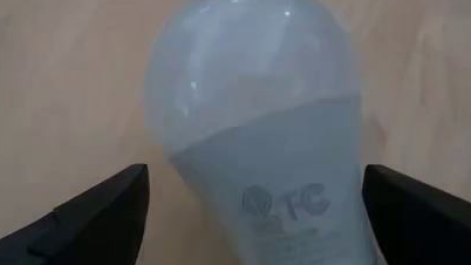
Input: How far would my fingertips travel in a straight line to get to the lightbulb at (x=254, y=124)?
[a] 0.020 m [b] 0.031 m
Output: a
